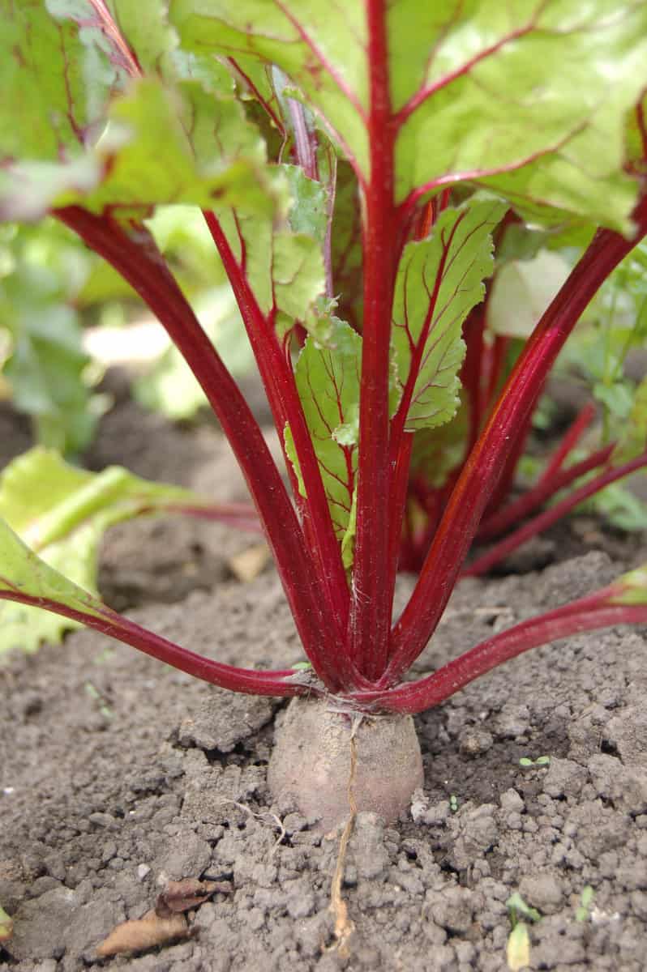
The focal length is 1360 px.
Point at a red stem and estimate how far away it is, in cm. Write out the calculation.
Location: (232, 419)
Opposite edges: (76, 206), (336, 688)
Apparent size = sqrt((336 - 76)^2 + (688 - 206)^2) = 548 px
Actual size ≈ 19.1 cm
Distance = focal length * actual size / apparent size = 1360 * 19.1 / 548 = 47.4 cm
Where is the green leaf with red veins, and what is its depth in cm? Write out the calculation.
Location: (439, 309)
Opposite edges: (409, 429), (468, 202)
Apparent size = sqrt((468 - 409)^2 + (429 - 202)^2) = 235 px
Actual size ≈ 8.5 cm
Distance = focal length * actual size / apparent size = 1360 * 8.5 / 235 = 49.2 cm
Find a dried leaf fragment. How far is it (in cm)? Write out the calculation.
Location: (143, 934)
Opposite edges: (97, 948), (186, 922)
Apparent size = sqrt((186 - 97)^2 + (948 - 922)^2) = 93 px
Actual size ≈ 3.2 cm
Distance = focal length * actual size / apparent size = 1360 * 3.2 / 93 = 46.8 cm
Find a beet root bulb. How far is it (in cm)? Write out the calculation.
Location: (330, 763)
Opposite edges: (272, 755), (422, 773)
Apparent size = sqrt((422 - 272)^2 + (773 - 755)^2) = 151 px
Actual size ≈ 5.7 cm
Distance = focal length * actual size / apparent size = 1360 * 5.7 / 151 = 51.3 cm
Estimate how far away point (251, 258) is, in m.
0.473
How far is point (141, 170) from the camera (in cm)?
39.9
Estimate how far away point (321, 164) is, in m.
0.518
